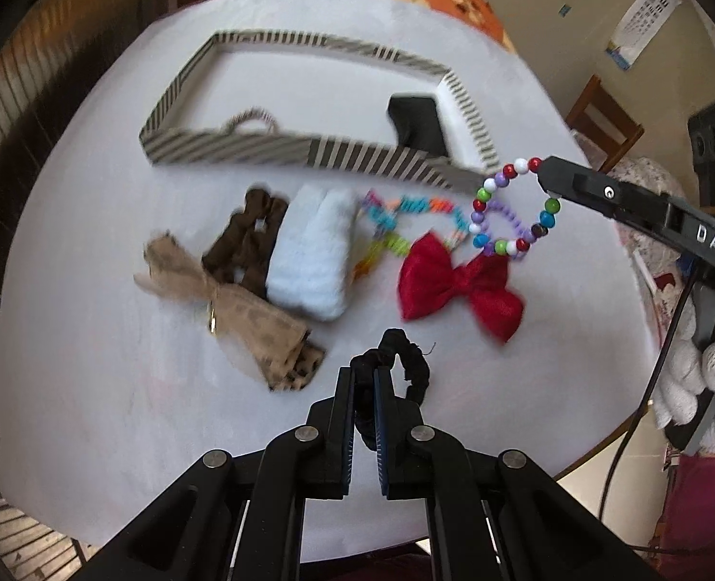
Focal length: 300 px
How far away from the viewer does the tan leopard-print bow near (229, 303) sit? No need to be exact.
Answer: about 16 cm
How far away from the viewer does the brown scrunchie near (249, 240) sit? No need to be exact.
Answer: about 17 cm
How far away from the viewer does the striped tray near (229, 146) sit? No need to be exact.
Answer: about 20 cm
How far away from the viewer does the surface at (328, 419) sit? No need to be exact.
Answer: about 9 cm
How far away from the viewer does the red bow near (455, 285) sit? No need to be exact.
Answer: about 21 cm
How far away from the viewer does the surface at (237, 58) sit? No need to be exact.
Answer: about 27 cm
